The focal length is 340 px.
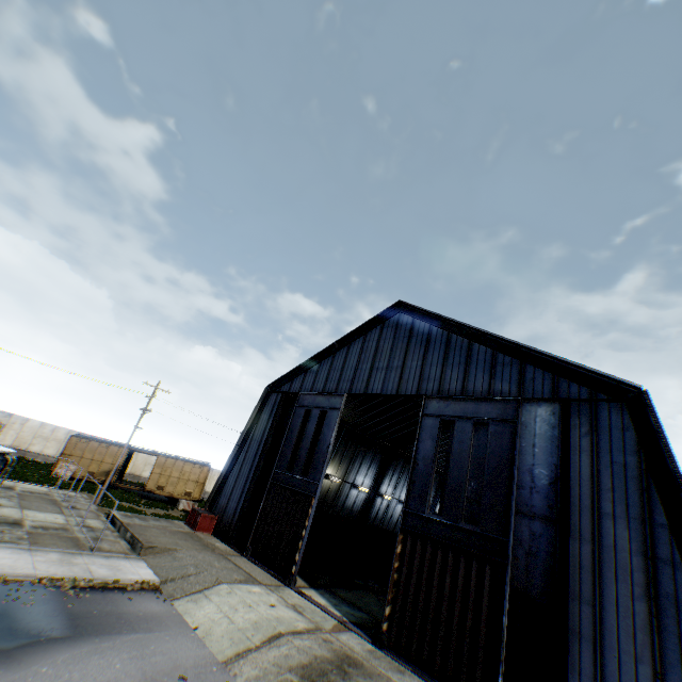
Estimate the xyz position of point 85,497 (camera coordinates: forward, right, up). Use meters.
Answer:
(25.44, -19.04, -11.65)

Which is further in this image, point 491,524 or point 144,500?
point 144,500

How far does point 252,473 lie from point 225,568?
290 inches

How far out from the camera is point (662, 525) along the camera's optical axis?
33.4 ft

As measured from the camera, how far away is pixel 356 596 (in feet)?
63.6

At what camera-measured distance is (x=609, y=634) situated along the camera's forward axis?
9.88m

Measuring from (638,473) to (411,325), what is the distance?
485 inches

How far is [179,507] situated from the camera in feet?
107

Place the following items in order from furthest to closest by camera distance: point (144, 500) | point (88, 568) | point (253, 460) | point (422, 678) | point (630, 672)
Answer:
point (144, 500) > point (253, 460) > point (88, 568) > point (422, 678) > point (630, 672)

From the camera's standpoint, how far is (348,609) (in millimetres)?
16828

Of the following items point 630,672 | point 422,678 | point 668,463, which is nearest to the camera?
point 630,672

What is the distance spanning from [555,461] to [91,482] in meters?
37.4

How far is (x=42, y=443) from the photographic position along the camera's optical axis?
34.1 m

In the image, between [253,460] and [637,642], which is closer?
[637,642]

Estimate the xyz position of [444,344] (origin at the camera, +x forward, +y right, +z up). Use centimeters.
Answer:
(1855, 565, -20)

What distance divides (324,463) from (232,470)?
32.2 feet

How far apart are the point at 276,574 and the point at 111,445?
23249 mm

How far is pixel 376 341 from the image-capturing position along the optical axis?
22234 mm

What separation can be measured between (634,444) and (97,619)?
1844cm

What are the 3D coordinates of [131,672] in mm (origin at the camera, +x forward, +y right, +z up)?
(8961, -5503, -8723)

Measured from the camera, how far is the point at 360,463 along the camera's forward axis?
117 ft

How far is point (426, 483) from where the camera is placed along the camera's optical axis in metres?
15.4

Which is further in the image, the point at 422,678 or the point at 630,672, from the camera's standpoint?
the point at 422,678
